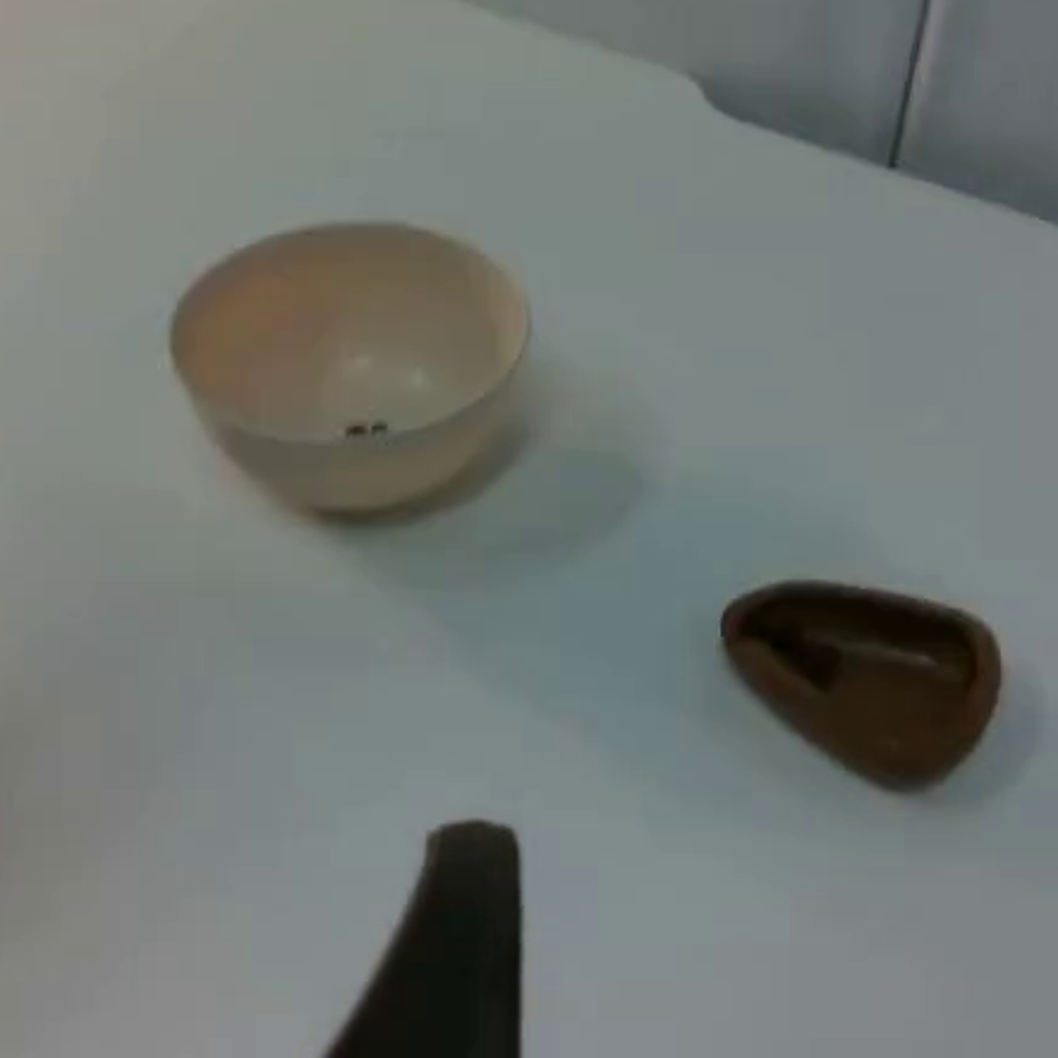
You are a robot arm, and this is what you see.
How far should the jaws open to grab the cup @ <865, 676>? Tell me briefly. Looks like 3.6 in.
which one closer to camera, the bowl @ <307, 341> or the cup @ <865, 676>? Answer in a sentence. The cup is closer to the camera.
